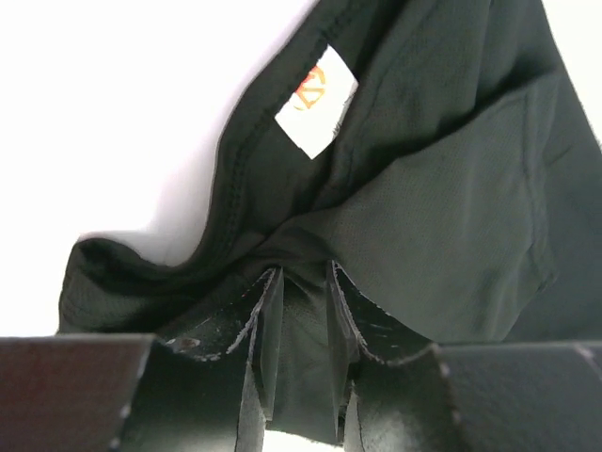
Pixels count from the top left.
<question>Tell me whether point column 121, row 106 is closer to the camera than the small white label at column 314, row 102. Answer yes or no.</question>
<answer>Yes.</answer>
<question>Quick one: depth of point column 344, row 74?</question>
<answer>About 13.0 cm.</answer>
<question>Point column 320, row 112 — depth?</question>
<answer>13.2 cm, roughly.</answer>
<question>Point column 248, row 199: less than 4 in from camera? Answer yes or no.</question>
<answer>No.</answer>
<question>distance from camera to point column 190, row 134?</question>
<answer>The camera is 11.8 cm from point column 190, row 134.</answer>
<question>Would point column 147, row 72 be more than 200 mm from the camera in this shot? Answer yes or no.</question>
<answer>No.</answer>
